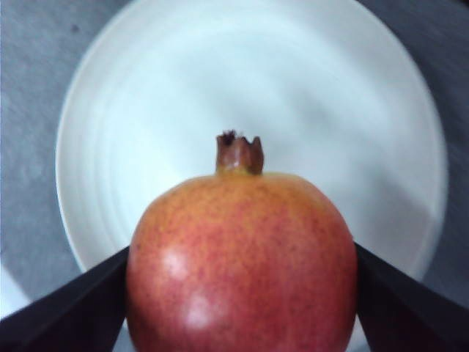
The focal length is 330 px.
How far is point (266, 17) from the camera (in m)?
0.19
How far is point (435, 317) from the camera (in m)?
0.07
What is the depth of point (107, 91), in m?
0.21
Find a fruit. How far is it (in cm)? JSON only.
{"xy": [242, 264], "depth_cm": 7.9}
